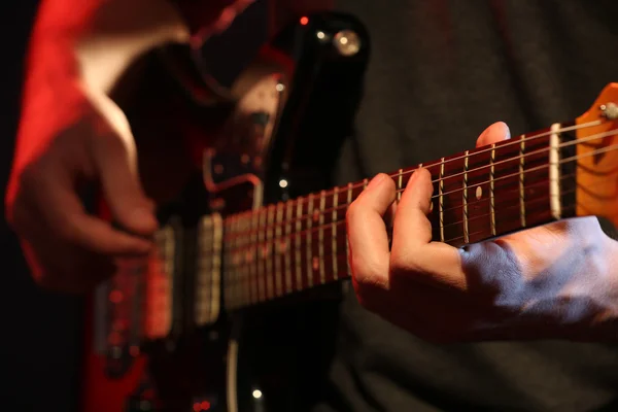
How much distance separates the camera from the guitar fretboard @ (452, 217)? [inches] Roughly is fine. 45 in
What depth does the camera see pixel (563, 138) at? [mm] 1038 mm
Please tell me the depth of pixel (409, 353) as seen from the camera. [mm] 1383 mm
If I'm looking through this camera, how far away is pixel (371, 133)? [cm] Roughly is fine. 150 cm
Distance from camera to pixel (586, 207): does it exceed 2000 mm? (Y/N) N
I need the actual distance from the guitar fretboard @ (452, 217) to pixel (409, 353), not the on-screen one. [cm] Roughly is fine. 31 cm
